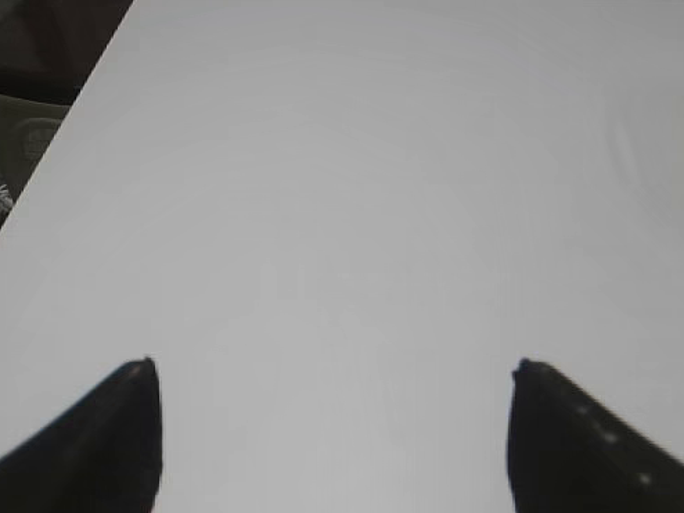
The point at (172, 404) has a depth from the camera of 37 cm.
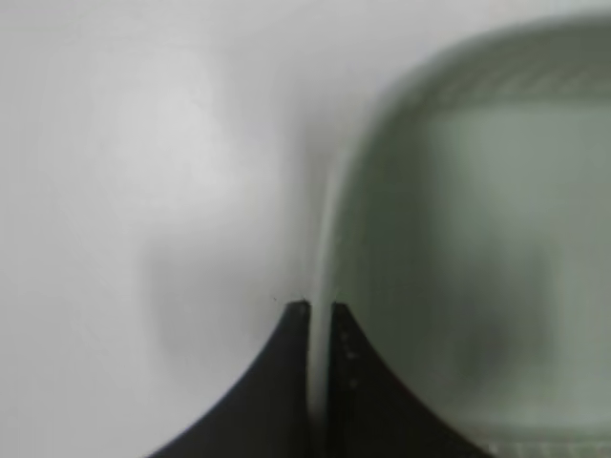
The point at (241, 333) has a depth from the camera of 17 cm.
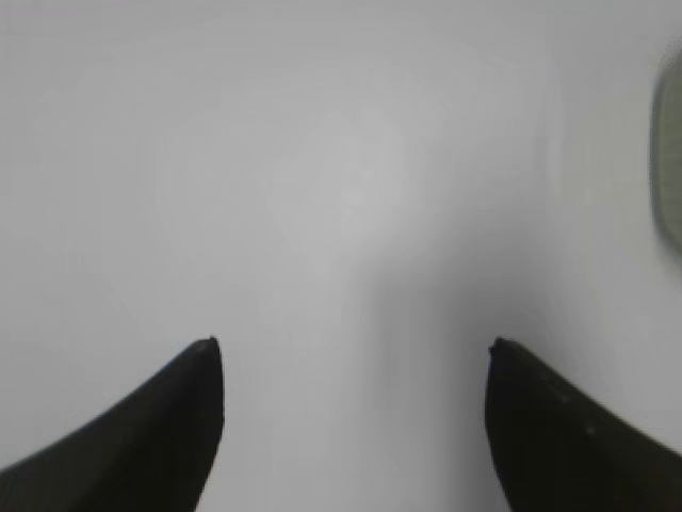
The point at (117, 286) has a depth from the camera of 36 cm.
